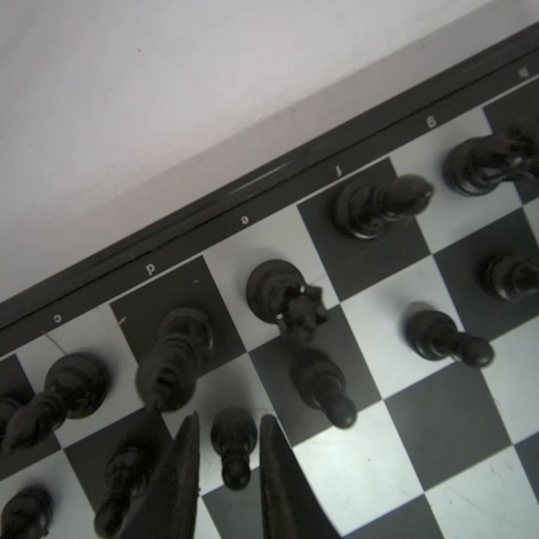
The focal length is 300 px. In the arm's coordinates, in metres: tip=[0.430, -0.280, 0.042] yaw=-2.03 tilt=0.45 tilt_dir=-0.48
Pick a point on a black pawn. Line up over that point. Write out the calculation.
Black pawn: at (233, 443)
Going straight down, the gripper lands at: (228, 437)
Error right in the picture ~ 0.001 m
Error up in the picture ~ -0.003 m
Picture right, in the arm's axes = (cos(yaw), sin(yaw)) = (cos(-2.03), sin(-2.03)) = (-0.443, -0.896)
Picture up, in the arm's axes = (-sin(yaw), cos(yaw)) = (0.896, -0.443)
Move = error right * picture right + error up * picture up = 0.001 * (-0.443, -0.896) + (-0.003) * (0.896, -0.443) = (-0.003, 0.000) m
New position = tip + move = (0.430, -0.280) + (-0.003, 0.000) = (0.427, -0.280) m
Length of the move = sqrt((-0.003)**2 + 0.000**2) = 0.003 m
Lined up already (within 0.02 m)? 0.003 < 0.02, so yes
